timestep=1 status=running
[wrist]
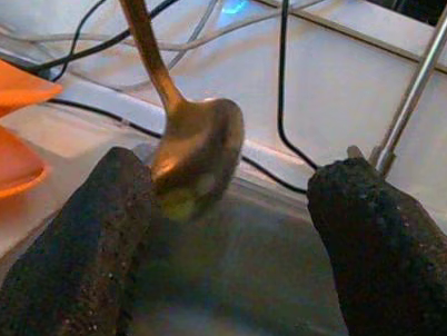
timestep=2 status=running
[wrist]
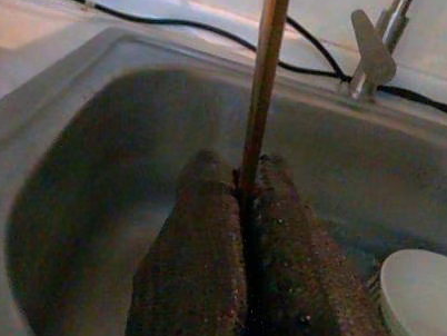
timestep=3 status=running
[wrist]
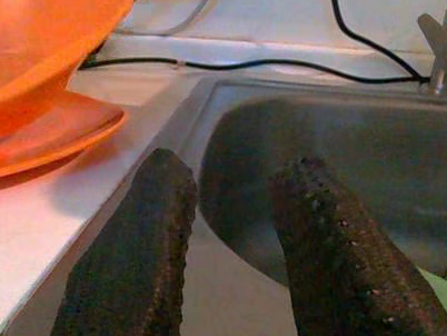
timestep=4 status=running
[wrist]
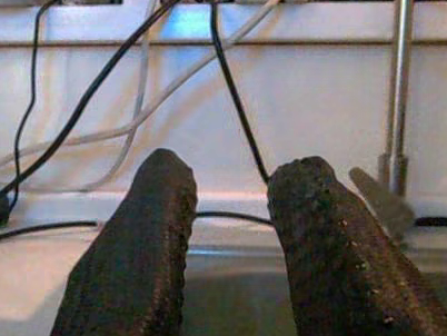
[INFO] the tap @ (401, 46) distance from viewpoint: 41.9 cm
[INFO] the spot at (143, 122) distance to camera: 48.2 cm
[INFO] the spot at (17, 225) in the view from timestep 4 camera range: 48.7 cm
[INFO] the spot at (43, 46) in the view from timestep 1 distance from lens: 54.4 cm
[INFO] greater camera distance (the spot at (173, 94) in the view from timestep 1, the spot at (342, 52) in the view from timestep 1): The spot at (342, 52) in the view from timestep 1
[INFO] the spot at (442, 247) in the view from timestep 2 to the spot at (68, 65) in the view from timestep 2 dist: 42.5 cm
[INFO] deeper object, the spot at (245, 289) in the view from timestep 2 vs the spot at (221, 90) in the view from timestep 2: The spot at (221, 90) in the view from timestep 2
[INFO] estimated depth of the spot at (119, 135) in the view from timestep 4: 44.3 cm
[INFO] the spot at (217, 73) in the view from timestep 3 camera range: 52.4 cm
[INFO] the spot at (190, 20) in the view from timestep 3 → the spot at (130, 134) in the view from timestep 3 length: 28.3 cm
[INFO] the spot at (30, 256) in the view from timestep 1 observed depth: 6.9 cm
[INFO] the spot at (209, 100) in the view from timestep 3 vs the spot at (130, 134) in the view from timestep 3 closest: The spot at (130, 134) in the view from timestep 3
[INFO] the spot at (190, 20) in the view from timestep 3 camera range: 54.8 cm
